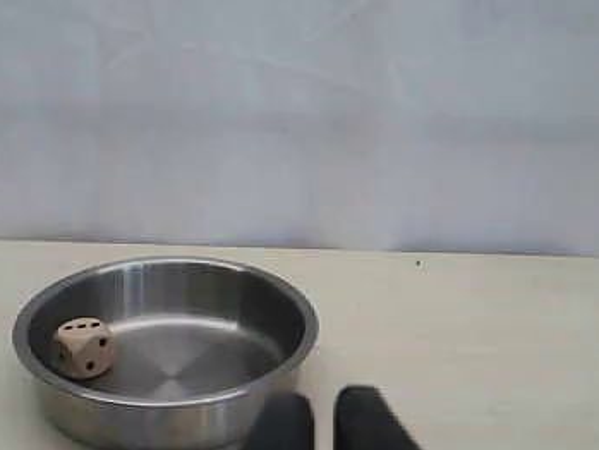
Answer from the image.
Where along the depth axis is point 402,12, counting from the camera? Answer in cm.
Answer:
around 62.8 cm
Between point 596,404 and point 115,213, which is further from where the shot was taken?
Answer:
point 115,213
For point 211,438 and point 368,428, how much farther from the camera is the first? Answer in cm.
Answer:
around 35.2 cm
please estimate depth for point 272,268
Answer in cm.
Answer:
around 68.4 cm
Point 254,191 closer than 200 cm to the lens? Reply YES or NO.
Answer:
YES
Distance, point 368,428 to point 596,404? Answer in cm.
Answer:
around 47.8 cm
